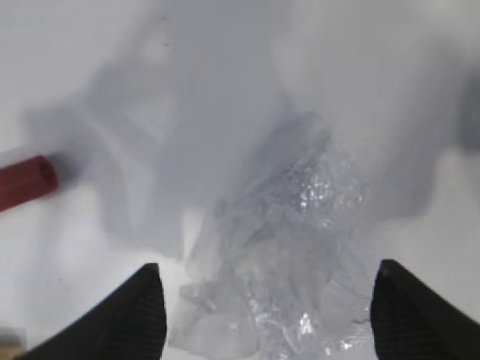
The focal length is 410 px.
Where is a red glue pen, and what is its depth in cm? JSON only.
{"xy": [24, 180], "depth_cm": 12.0}
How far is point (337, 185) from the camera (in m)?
0.143
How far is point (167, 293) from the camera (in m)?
0.145
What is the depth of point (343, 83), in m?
0.135
